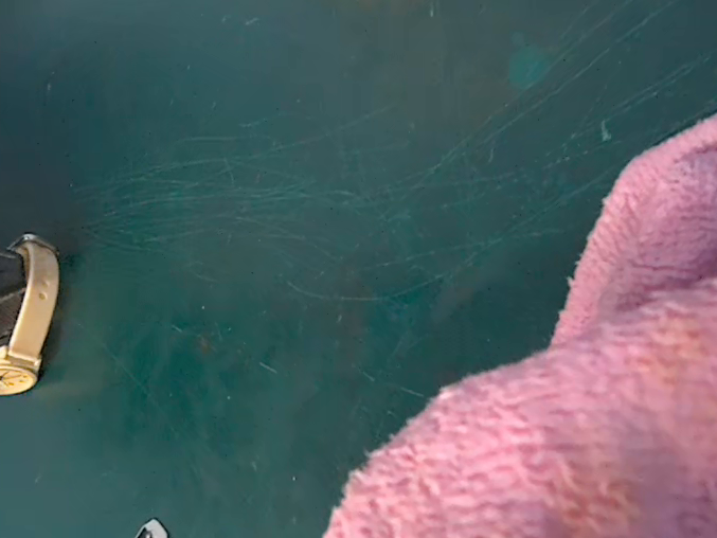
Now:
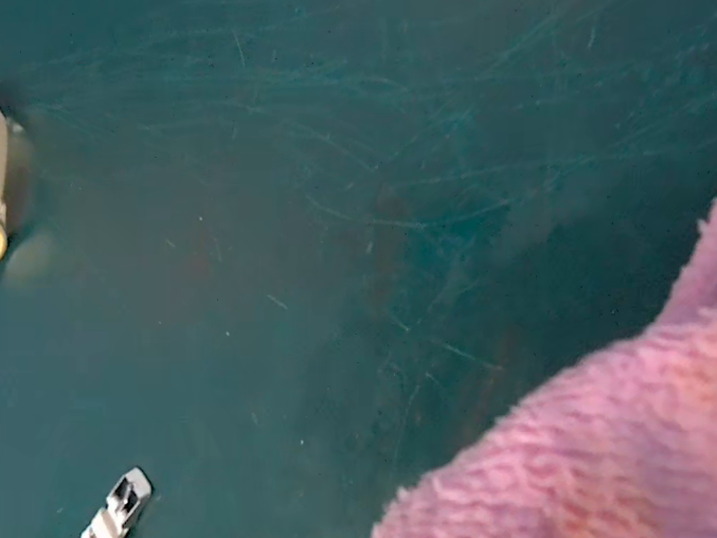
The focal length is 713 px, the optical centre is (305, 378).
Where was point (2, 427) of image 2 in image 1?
[29, 500]
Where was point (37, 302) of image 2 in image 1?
[63, 395]
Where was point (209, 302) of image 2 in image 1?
[211, 374]
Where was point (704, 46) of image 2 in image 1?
[567, 158]
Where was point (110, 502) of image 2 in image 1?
out of view
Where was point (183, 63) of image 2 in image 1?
[183, 188]
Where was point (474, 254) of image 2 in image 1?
[418, 317]
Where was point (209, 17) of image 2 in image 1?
[203, 152]
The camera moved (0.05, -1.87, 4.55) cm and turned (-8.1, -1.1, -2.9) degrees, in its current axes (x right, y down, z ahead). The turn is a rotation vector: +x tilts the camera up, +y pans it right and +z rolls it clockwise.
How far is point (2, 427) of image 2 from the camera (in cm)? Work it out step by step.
Same point in image 1: (29, 500)
Lens distortion: small
Without the rotation = (29, 500) rotated by (8.1, 1.1, 2.9) degrees = (45, 384)
Parallax in x = 45 − 2 = 43 px
Pixels from centre = 45 − 305 = -260 px
Depth = (focal length × move right − pixels from centre × move ahead) / parallax = (713 × 0.05 − (-260) × 4.55) / 43 = (35.65 − (-1183)) / 43 = 1218.65 / 43 = 28.3 cm
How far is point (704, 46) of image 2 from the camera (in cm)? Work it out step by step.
Same point in image 1: (567, 158)
Lens distortion: small, but non-square pixels can throw off triangulation
Depth ≈ 14.2 cm
